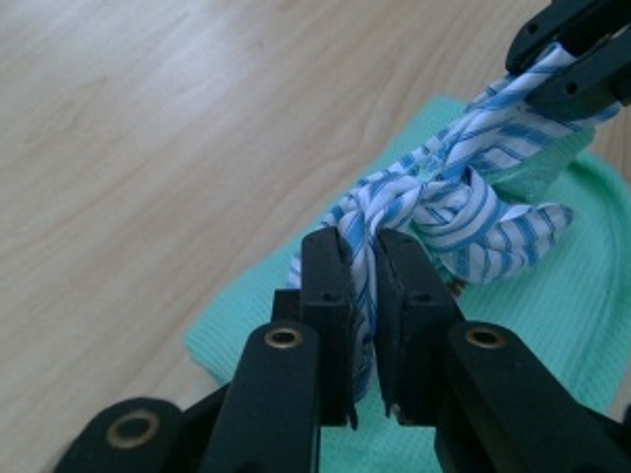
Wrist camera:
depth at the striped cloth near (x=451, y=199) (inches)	4
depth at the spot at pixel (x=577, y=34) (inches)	5
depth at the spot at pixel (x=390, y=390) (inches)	3
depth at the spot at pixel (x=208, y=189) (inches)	9
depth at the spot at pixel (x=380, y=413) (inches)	6
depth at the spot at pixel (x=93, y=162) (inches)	9
